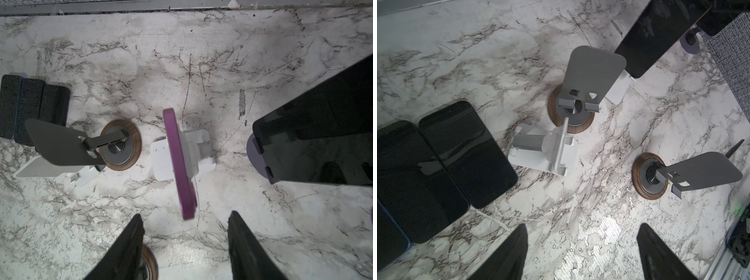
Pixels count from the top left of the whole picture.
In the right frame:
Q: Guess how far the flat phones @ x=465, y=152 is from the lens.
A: Depth: 0.23 m.
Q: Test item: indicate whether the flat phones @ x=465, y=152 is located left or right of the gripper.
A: Should be left.
